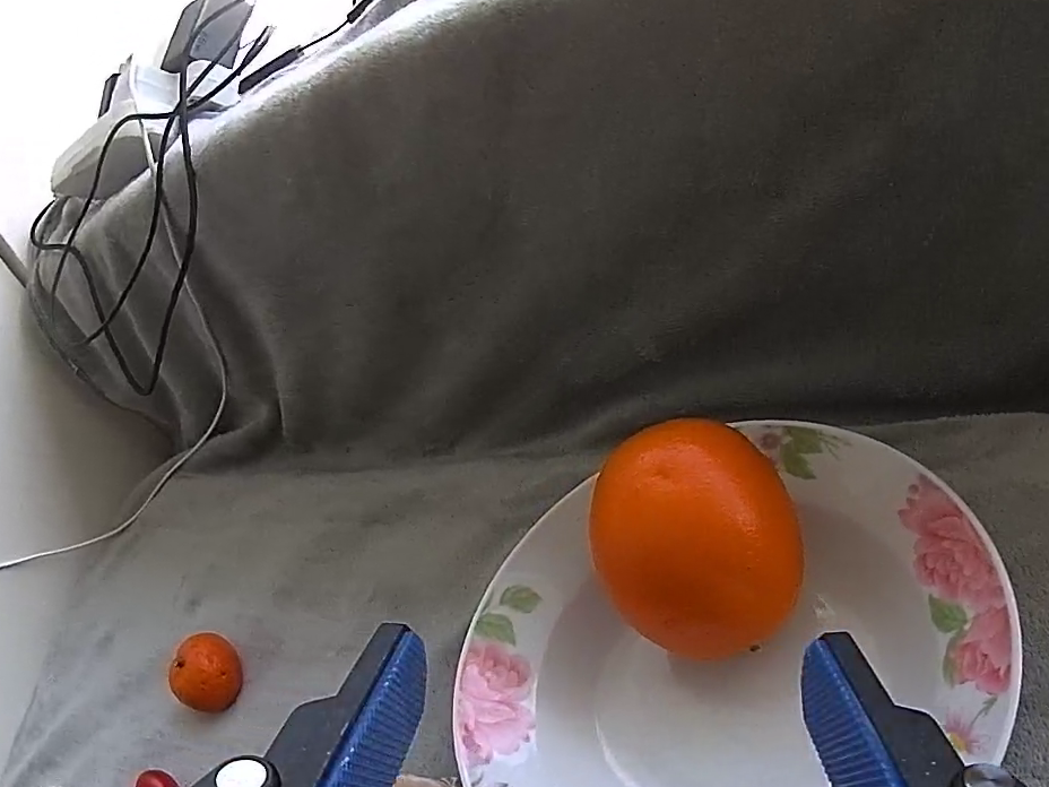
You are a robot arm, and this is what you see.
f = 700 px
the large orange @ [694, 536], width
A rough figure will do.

Close to 66 mm.

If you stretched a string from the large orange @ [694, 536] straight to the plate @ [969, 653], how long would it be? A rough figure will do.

Best guess: 89 mm.

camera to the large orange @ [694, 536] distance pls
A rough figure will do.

It's roughly 196 mm from the lens.

